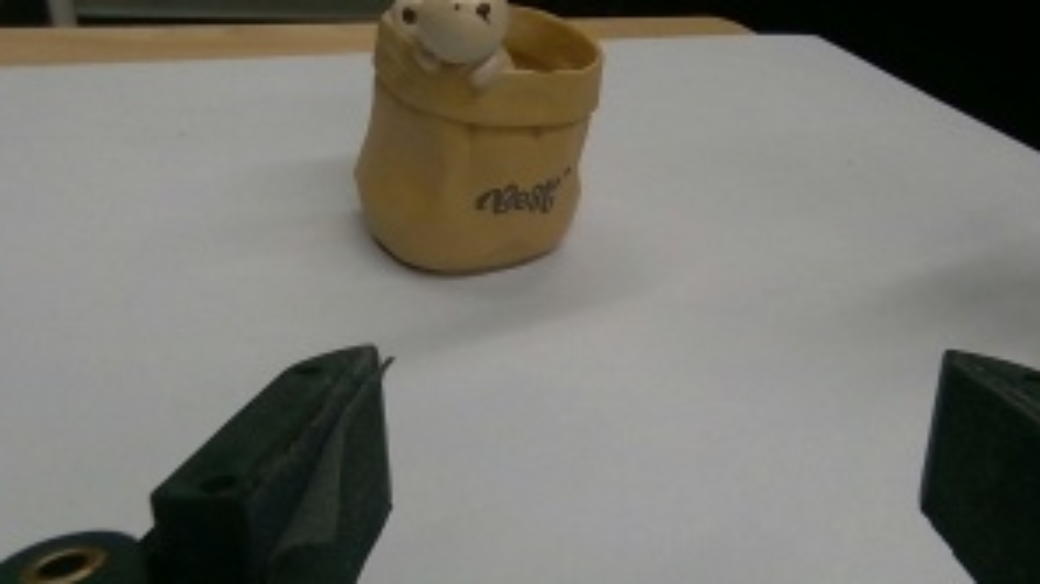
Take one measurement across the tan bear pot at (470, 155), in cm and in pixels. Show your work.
Real size ≈ 7.3 cm
Opposite edges: (374, 121), (581, 156)
Size in pixels = √((581 − 374)² + (156 − 121)²) = 210 px
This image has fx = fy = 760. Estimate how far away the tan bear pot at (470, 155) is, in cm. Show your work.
Depth = focal length × real size / size in pixels = 760 × 7.3 / 210 = 26.4 cm
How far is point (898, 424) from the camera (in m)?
0.272
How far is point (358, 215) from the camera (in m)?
0.302
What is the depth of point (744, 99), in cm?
49.7
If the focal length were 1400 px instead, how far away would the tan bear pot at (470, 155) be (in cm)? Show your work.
Depth = focal length × real size / size in pixels = 1400 × 7.3 / 210 = 48.7 cm
